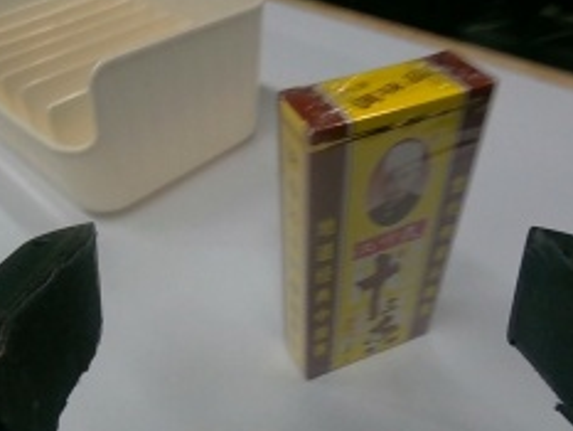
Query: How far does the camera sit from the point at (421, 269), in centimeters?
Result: Depth: 20 centimeters.
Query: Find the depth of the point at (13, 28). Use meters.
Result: The depth is 0.35 meters.
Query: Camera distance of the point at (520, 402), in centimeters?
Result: I'd estimate 21 centimeters.
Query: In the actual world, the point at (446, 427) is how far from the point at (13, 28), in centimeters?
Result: Close to 35 centimeters.
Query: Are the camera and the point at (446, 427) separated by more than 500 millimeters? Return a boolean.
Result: False
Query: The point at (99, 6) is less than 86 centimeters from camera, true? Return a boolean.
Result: True
